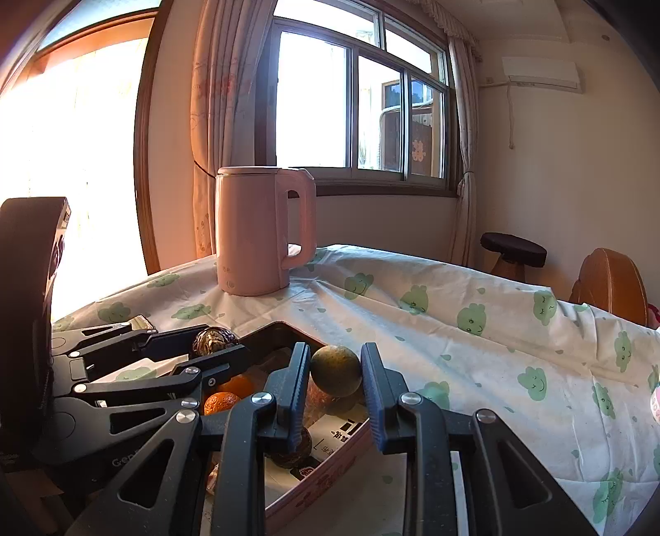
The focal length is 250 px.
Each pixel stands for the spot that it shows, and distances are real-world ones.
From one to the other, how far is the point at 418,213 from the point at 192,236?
1540 mm

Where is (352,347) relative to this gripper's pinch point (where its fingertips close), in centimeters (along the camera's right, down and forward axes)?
(2.2, 4.0, 16.8)

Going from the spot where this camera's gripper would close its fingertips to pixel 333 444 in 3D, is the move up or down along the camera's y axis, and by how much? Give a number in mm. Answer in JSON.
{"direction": "down", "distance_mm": 92}

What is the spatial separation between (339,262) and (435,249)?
185.2 centimetres

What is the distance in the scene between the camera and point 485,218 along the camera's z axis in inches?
82.13

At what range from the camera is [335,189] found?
131.2 cm

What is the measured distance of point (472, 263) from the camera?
7.144 feet

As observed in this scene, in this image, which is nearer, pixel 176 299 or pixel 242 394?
pixel 242 394

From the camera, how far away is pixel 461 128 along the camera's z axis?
1.667 meters

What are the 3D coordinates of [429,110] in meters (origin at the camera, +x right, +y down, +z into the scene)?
(0.832, -1.499, 1.694)

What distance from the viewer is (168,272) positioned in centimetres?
43.0

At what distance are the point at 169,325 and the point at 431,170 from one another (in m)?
2.232

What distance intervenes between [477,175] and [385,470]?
2.615m

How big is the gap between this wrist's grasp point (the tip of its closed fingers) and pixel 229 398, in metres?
0.101

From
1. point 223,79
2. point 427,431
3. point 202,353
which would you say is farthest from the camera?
point 223,79

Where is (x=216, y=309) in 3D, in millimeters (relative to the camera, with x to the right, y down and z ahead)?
(-185, 39, 372)

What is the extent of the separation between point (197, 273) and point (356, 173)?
123.6cm

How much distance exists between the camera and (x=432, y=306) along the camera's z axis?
353 millimetres

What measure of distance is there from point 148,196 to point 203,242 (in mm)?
325

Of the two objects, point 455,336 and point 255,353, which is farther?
point 455,336

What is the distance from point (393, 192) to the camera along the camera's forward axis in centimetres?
156.8

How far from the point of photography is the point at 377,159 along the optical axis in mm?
1550

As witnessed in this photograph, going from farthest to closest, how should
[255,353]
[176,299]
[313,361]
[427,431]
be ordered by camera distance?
[176,299], [255,353], [313,361], [427,431]

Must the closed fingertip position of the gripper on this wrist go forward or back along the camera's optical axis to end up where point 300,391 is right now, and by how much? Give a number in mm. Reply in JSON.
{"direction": "back", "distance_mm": 43}

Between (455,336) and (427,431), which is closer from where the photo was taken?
(427,431)

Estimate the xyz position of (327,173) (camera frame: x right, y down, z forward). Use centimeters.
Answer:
(-3.1, -61.2, 131.1)

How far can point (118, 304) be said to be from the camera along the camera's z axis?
0.315 m
